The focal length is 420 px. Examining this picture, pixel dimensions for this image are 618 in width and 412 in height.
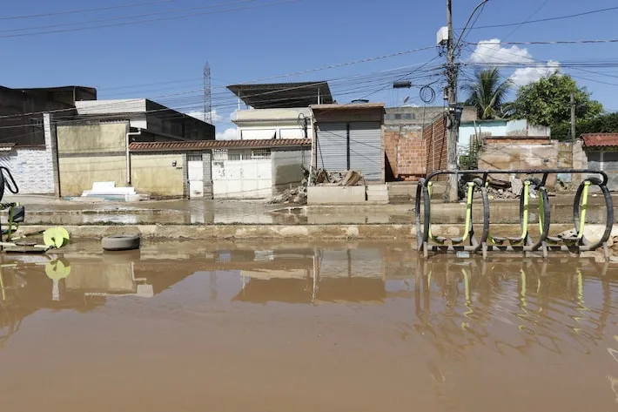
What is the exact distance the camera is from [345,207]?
16672 mm

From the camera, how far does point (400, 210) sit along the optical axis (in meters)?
16.2

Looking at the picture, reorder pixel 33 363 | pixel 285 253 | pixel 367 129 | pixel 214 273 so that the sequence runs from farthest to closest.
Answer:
1. pixel 367 129
2. pixel 285 253
3. pixel 214 273
4. pixel 33 363

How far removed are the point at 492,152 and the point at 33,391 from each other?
21448mm

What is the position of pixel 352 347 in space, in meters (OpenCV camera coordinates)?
(0.43, 1.42, 4.20)

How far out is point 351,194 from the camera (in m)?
17.7

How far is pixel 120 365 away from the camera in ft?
12.9

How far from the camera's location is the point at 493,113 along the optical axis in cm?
3259

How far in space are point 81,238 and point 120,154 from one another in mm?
15671

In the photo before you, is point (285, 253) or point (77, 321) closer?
point (77, 321)

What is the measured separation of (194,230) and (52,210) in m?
12.3

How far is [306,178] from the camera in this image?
821 inches

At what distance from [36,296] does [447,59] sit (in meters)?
16.3

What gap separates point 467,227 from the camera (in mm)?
7992

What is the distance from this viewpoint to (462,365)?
12.5 feet

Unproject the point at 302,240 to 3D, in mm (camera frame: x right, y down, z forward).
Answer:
(-161, 860, 10383)

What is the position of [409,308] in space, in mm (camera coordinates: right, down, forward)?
(1292, 1320, 5402)

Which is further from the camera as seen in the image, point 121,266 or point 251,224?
point 251,224

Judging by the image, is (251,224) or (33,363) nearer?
(33,363)

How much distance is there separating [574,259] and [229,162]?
19.4m

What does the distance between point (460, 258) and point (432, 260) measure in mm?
582

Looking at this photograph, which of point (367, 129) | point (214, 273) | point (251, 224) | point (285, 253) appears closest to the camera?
point (214, 273)

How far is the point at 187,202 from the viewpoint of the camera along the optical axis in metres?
23.0
